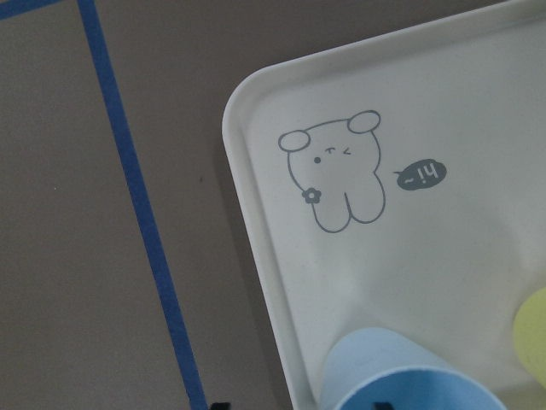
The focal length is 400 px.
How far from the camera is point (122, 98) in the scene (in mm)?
237

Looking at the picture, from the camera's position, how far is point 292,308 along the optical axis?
229 millimetres

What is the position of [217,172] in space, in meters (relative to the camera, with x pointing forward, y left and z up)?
(0.234, 0.033, 0.021)

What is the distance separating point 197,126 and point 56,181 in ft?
0.299

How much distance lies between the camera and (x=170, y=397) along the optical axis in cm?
23.5

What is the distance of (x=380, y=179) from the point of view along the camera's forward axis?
0.750 ft

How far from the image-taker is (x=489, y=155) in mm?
226

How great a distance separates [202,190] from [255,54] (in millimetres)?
86

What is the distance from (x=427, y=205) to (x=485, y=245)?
0.131 feet

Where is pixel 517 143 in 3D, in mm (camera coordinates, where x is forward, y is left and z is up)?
(226, -139, 36)

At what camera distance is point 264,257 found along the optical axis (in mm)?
228

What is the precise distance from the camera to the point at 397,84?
0.228 m

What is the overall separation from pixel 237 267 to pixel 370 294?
0.258 feet

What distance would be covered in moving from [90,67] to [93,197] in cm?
7.8

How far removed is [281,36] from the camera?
0.233 metres

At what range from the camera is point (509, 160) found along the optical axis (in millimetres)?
226

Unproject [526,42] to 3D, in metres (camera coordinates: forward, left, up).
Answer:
(0.226, -0.145, 0.095)

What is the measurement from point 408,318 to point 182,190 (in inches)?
5.94
